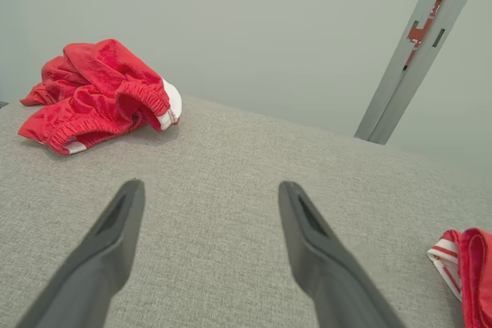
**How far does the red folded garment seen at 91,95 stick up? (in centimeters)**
6.2 cm

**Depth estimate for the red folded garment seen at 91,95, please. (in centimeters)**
33.2 cm

